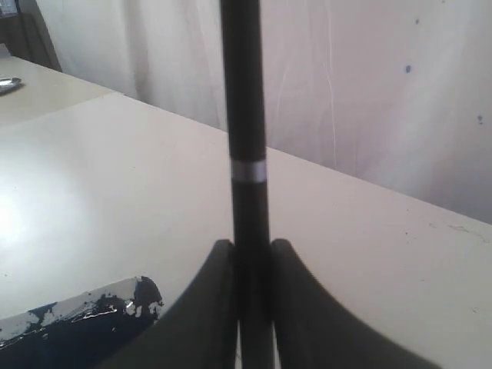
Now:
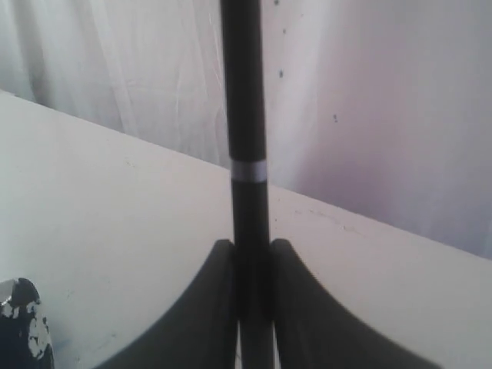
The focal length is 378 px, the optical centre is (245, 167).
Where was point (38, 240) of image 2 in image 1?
[153, 237]
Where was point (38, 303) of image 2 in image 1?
[161, 304]
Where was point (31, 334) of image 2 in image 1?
hidden
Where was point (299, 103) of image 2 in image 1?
[428, 101]
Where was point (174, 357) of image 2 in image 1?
on the gripper
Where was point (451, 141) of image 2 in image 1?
out of view
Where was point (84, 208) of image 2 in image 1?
[194, 207]
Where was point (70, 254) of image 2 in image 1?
[184, 253]
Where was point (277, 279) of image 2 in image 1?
on the gripper
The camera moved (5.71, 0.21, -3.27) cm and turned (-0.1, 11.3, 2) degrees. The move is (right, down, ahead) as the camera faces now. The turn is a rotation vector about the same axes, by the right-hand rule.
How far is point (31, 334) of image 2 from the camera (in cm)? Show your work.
Match in image 1: hidden, so can't triangulate
Estimated depth ≈ 35.3 cm
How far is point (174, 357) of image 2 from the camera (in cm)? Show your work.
Match in image 1: it moves with the camera, so can't triangulate
Estimated depth ≈ 6.3 cm
